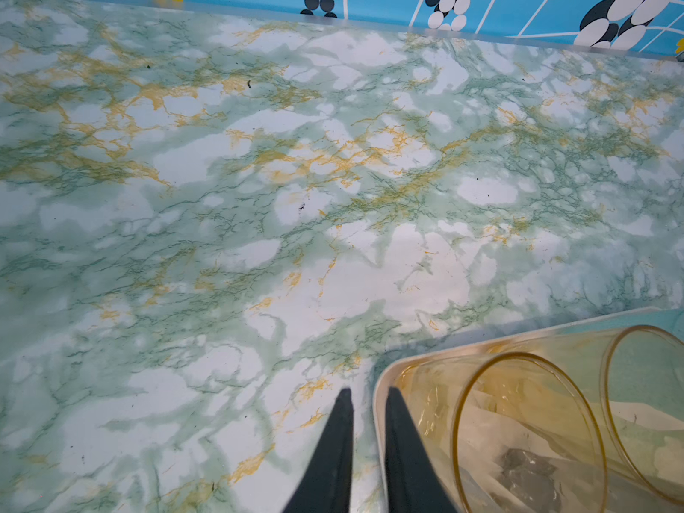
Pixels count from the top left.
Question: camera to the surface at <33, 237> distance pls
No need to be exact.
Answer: 268 mm.

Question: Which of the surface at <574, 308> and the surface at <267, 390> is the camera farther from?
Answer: The surface at <574, 308>.

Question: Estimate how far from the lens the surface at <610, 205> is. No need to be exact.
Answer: 373 mm.

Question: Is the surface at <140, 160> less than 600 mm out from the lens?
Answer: Yep.

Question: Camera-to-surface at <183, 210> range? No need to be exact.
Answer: 292 mm.

